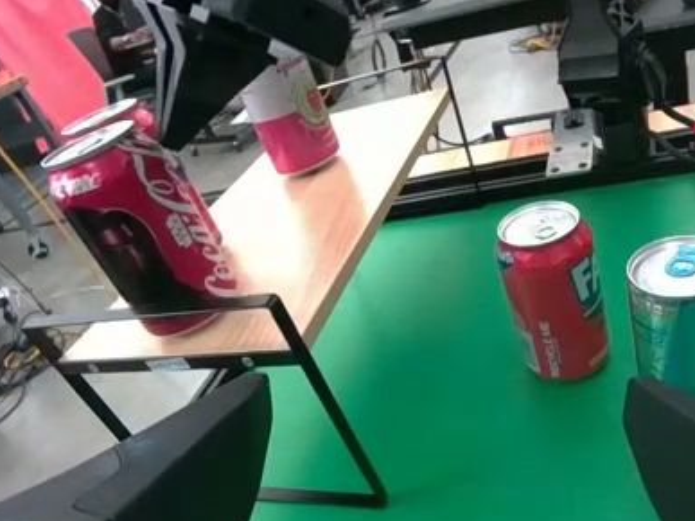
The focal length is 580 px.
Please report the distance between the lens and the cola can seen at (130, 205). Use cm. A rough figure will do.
31 cm
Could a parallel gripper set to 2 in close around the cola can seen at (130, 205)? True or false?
false
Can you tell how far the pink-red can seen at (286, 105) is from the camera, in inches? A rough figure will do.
19 in
